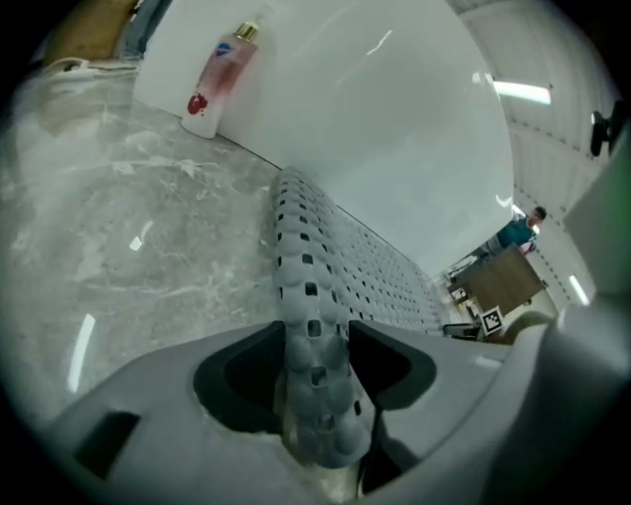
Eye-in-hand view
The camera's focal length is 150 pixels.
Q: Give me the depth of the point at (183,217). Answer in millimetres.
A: 105 millimetres
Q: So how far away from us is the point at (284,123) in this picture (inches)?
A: 8.6 inches
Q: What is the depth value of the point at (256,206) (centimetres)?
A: 17.4 centimetres
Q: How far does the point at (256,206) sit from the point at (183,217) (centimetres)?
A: 8.6 centimetres
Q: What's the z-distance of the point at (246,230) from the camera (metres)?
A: 0.145 metres
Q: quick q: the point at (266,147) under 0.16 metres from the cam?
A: no
